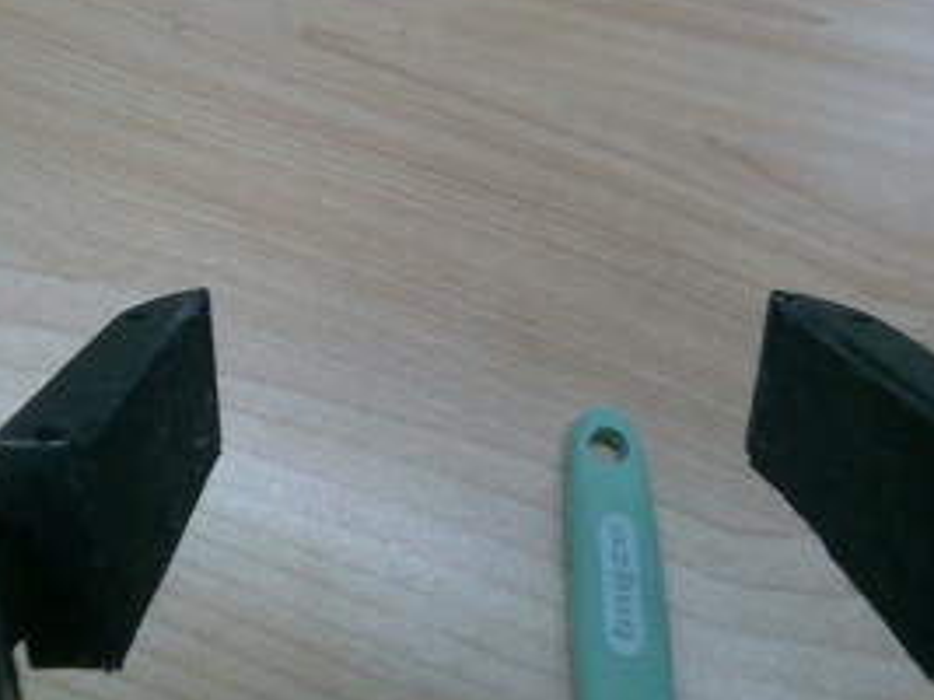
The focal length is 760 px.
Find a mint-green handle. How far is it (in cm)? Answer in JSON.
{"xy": [617, 593], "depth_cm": 14.1}
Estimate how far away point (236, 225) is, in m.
0.189
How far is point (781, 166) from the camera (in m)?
0.199
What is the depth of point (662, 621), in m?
0.140
